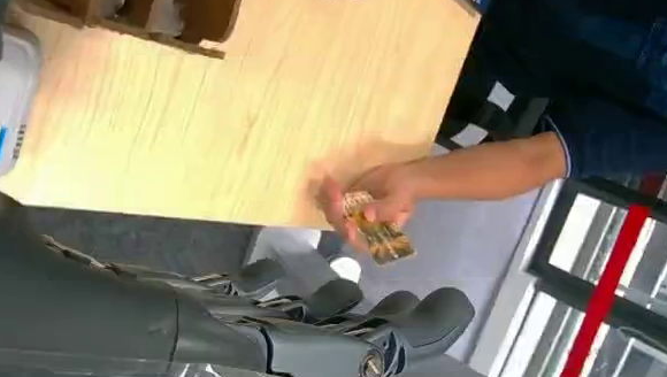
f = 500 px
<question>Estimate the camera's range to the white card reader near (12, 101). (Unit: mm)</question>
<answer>Estimated at 261mm.</answer>
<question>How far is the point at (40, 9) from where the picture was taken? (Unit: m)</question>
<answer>Roughly 0.200m.</answer>
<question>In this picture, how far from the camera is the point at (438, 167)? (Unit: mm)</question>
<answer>It's roughly 543mm from the lens.</answer>
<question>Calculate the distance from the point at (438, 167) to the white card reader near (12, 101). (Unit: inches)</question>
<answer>15.9in or so.</answer>
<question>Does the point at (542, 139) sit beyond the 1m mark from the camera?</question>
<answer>nope</answer>
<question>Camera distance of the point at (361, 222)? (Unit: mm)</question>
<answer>I'd say 507mm.</answer>
